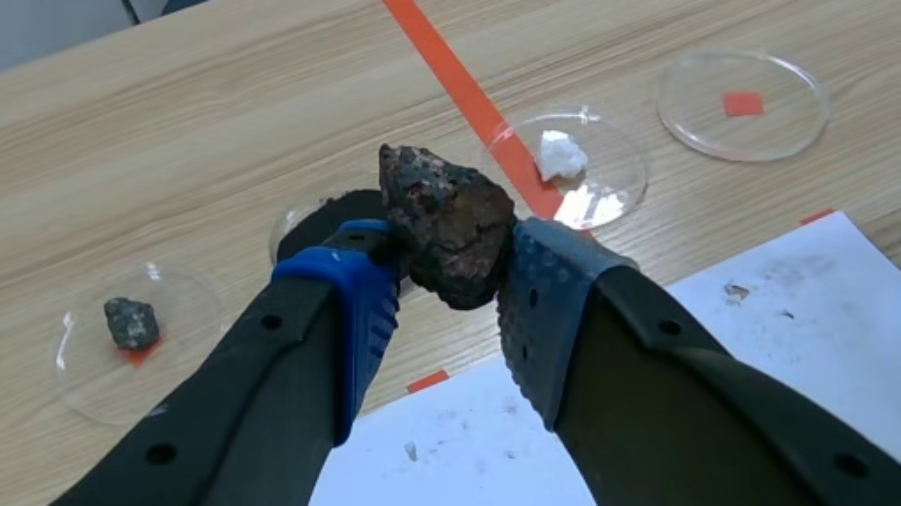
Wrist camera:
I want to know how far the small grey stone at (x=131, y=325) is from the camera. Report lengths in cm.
34.7 cm
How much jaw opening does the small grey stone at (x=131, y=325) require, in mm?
24 mm
